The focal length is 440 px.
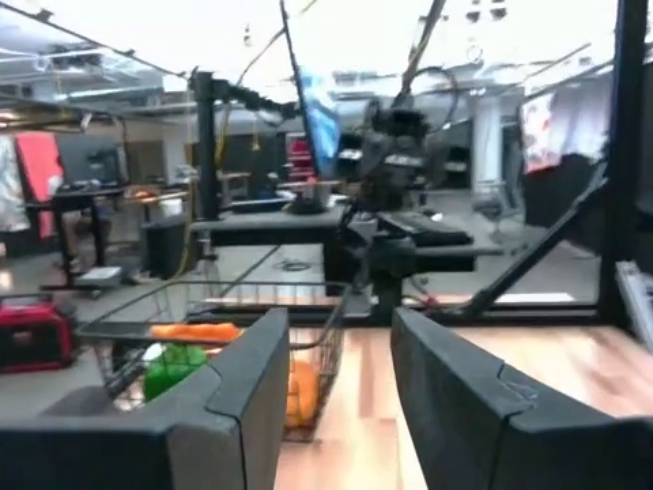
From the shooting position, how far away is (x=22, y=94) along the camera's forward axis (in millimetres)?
4312

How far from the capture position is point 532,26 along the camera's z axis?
4.050 meters

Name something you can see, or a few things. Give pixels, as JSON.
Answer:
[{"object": "wire basket", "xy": [203, 355]}]

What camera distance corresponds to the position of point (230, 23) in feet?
10.421

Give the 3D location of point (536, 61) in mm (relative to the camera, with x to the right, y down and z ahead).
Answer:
(1921, -1679, 4140)

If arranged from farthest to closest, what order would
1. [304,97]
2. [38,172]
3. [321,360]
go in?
[38,172]
[304,97]
[321,360]

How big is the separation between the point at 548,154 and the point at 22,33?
5.010m

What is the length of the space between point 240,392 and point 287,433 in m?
0.435

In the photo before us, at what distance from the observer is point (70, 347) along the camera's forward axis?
2.452 meters

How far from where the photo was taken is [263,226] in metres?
1.130

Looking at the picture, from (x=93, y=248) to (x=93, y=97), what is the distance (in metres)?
1.764

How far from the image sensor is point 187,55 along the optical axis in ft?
11.131

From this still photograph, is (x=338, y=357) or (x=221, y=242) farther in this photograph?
(x=221, y=242)

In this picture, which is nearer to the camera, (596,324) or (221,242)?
(596,324)

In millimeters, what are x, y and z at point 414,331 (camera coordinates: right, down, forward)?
(18, 18, 91)

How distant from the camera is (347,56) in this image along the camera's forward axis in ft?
12.942

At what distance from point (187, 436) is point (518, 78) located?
15.800 feet

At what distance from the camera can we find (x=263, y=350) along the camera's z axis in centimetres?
8.0
